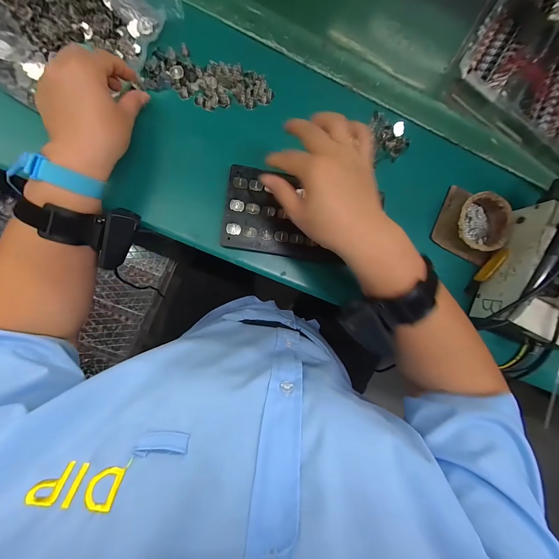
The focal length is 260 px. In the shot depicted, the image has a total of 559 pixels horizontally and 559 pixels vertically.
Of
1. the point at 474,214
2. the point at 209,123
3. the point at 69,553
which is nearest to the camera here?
the point at 69,553

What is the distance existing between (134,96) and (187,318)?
18.05 inches

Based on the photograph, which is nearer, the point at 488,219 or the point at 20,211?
the point at 20,211

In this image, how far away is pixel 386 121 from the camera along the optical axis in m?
0.394

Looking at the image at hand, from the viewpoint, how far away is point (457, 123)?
0.412 meters

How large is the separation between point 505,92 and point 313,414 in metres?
0.563

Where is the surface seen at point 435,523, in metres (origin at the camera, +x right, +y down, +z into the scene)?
(0.099, 0.156, 0.168)

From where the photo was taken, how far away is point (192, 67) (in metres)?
0.353

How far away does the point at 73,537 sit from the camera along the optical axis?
140 millimetres

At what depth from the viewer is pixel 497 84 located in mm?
420

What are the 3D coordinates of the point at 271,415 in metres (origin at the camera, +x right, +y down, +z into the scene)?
(-0.006, 0.109, 0.213)

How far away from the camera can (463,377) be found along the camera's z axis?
267mm

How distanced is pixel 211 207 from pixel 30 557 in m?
0.382

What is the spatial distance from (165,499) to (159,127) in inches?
15.75

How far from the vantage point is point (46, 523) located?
142 mm

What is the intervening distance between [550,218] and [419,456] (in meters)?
0.363

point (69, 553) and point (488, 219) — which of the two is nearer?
point (69, 553)

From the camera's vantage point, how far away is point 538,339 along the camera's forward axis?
35.4cm

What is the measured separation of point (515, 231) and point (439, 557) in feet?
1.383

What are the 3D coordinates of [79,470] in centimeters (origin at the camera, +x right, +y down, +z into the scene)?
(-12.2, 11.7, 16.1)

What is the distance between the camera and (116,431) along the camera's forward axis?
182mm

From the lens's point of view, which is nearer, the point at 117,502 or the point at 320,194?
the point at 117,502

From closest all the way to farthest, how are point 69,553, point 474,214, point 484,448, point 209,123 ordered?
point 69,553 → point 484,448 → point 209,123 → point 474,214
